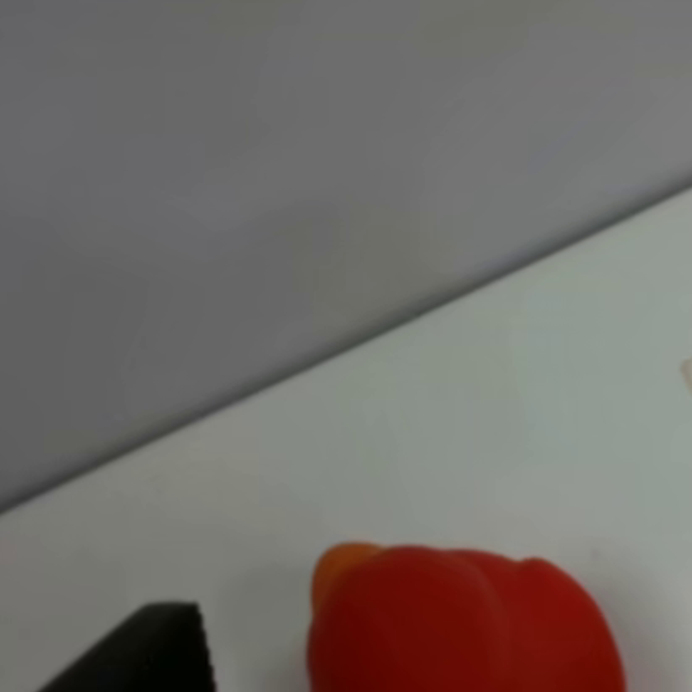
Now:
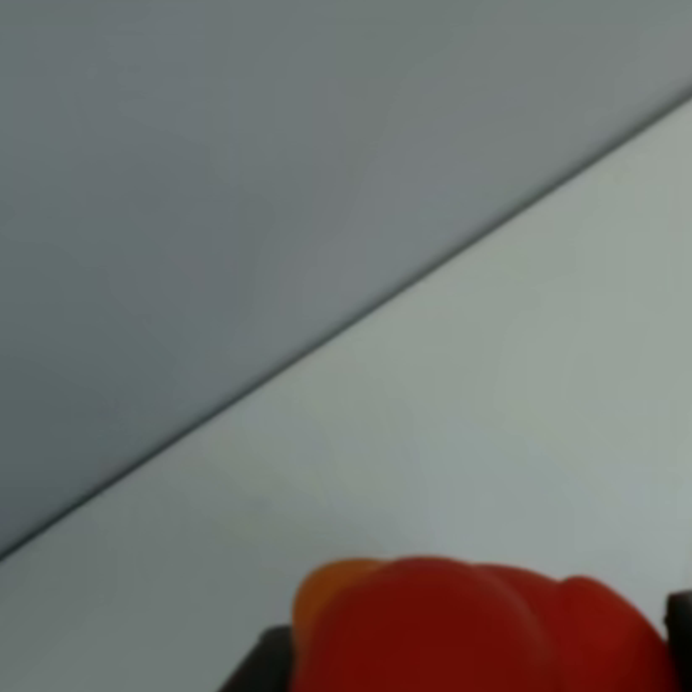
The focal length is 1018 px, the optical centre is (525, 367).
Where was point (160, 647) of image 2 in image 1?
out of view
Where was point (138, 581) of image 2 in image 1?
out of view
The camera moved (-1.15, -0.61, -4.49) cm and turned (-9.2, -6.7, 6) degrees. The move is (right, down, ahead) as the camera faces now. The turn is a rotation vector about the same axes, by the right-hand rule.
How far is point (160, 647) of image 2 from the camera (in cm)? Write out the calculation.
In image 1: out of view, so can't triangulate
Depth ≈ 19.9 cm
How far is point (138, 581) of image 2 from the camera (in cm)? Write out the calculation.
In image 1: out of view, so can't triangulate
Depth ≈ 20.3 cm
